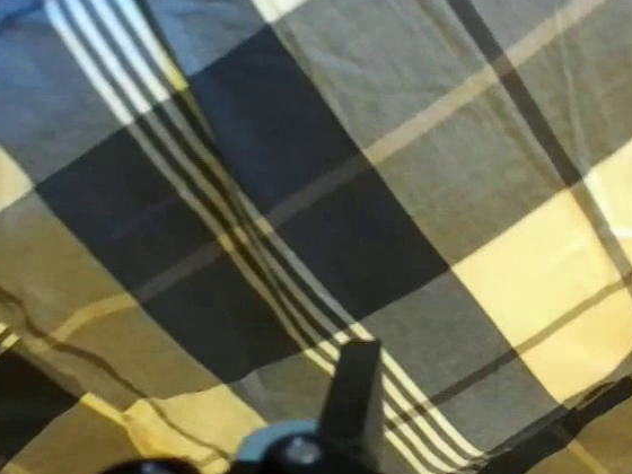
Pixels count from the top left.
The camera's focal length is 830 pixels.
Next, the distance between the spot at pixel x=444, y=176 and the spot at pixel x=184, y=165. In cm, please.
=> ~12.4 centimetres
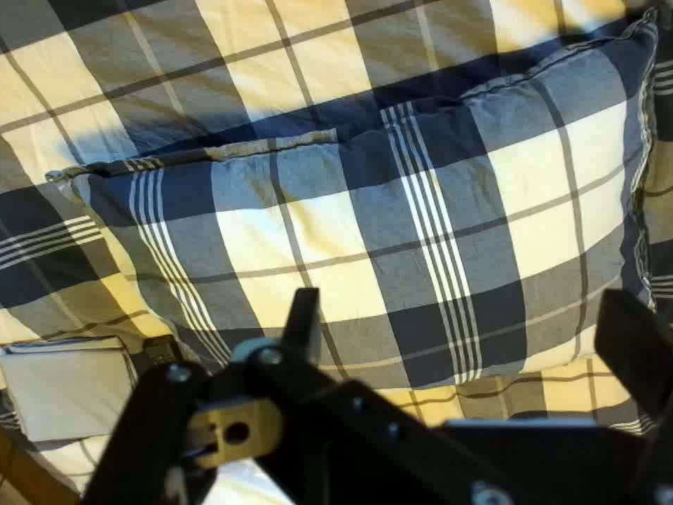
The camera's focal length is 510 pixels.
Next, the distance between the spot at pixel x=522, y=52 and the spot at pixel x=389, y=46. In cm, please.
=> ~15.6 centimetres
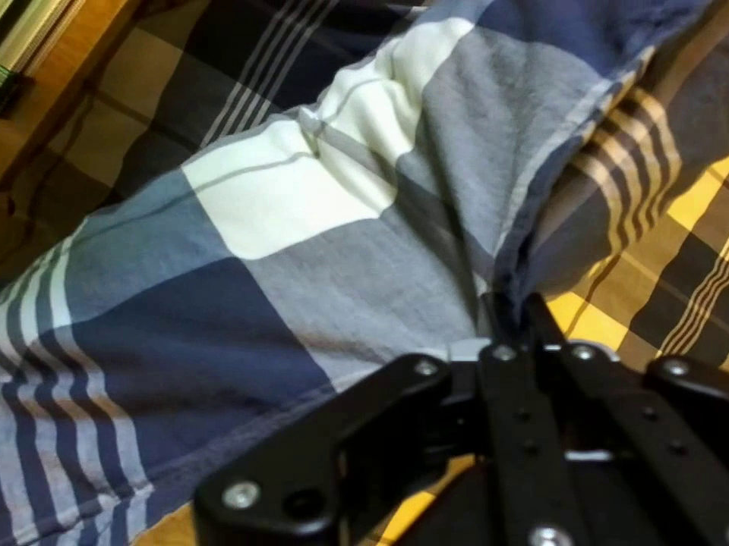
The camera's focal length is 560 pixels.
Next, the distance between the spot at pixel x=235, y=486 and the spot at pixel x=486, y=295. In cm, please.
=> ~9.2 centimetres
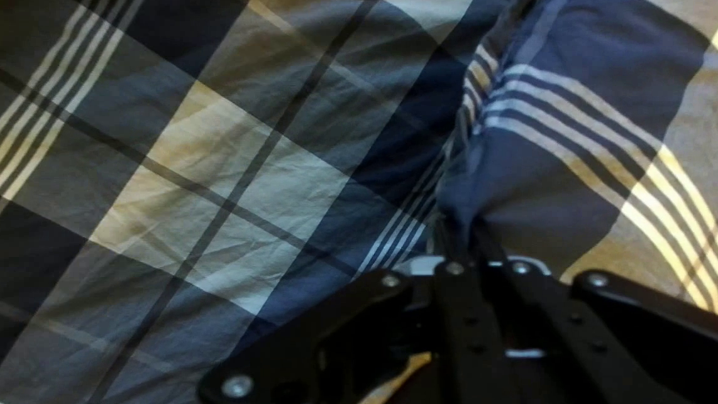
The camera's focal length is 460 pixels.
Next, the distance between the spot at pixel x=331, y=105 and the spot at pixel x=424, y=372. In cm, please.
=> ~35.4 centimetres
